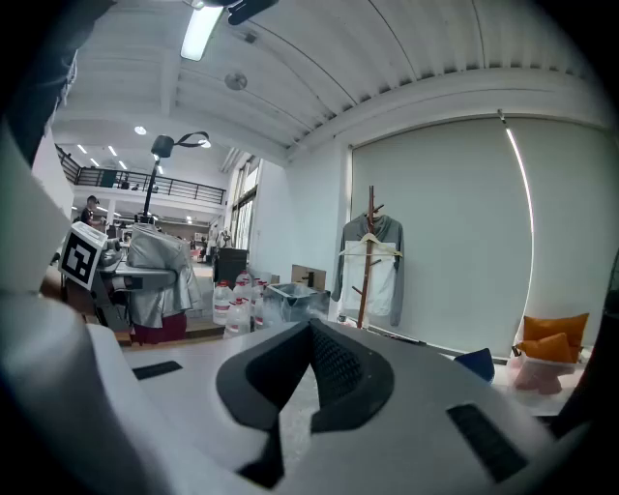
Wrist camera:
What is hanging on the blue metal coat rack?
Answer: The rack is brown, holding grey and white clothing.
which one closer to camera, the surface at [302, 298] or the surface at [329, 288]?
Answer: surface at [302, 298]
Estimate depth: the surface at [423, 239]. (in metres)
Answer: 1.06
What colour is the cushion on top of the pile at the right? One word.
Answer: Orange
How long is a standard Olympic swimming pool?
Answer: 50 metres
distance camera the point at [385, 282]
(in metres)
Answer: 0.91
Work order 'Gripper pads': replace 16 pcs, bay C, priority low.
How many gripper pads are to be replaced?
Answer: 16 pcs
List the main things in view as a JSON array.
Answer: ["gripper", "coat rack", "clothes", "hanger", "plastic jugs", "bin", "cushions", "black-and-white marker", "ceiling light", "railing", "person"]
